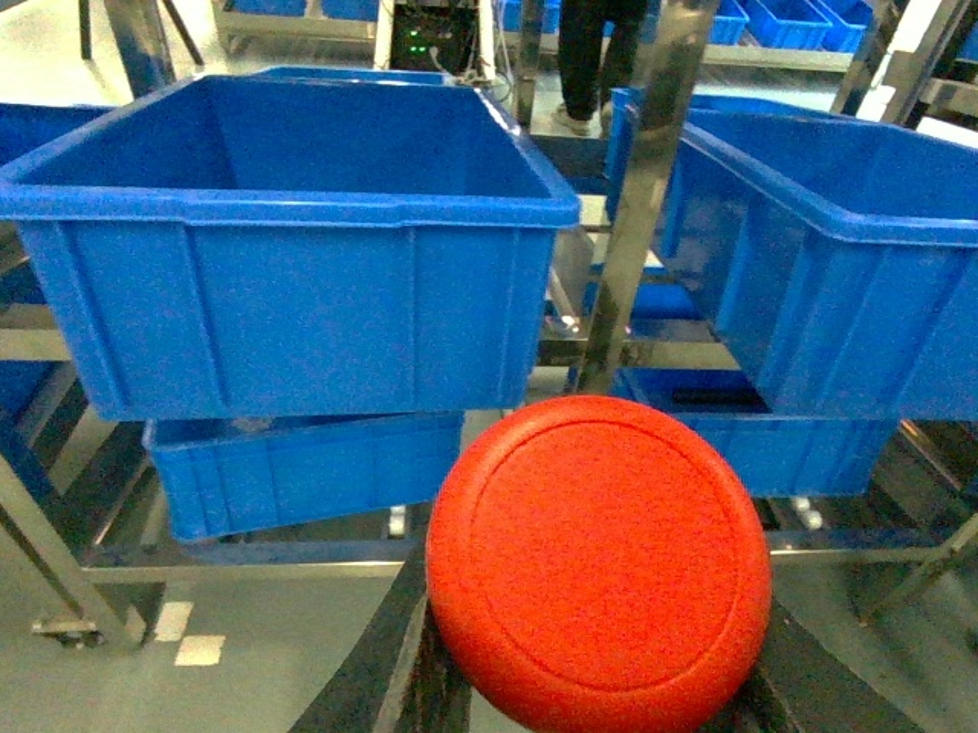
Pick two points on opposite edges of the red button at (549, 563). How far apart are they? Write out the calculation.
Actual size ≈ 3.8 cm
Edge pixels: (425, 563), (769, 563)
Apparent size = 769 - 425 = 344 px
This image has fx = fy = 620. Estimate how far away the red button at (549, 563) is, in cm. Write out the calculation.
Depth = focal length · actual size / apparent size = 620 · 3.8 / 344 = 6.8 cm
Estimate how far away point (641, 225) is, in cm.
52.4
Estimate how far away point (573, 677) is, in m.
0.064
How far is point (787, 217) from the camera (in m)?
0.470
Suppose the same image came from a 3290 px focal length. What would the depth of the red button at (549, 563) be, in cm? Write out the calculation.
Depth = focal length · actual size / apparent size = 3290 · 3.8 / 344 = 36.3 cm
